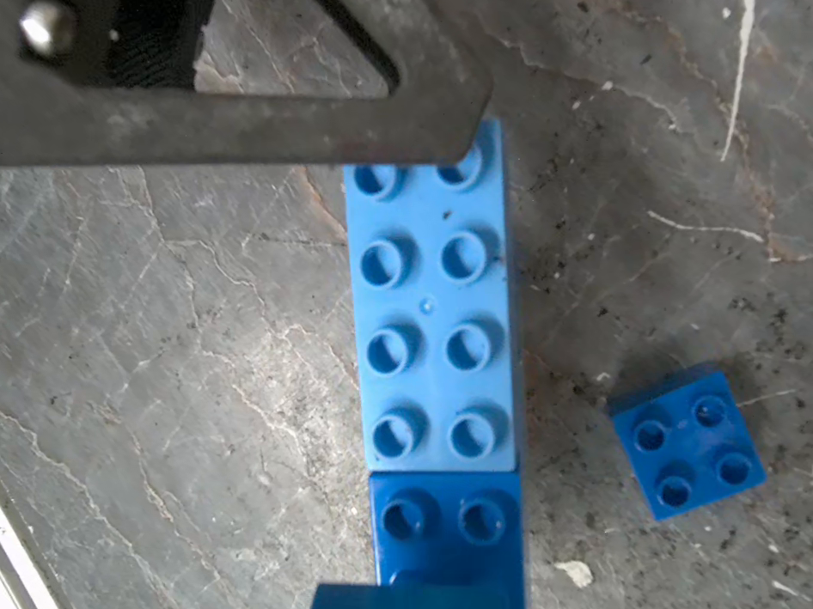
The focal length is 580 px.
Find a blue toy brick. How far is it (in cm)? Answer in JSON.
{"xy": [429, 242], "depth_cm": 11.1}
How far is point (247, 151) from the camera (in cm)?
9.4
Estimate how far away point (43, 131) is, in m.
0.085
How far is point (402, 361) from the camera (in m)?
0.113
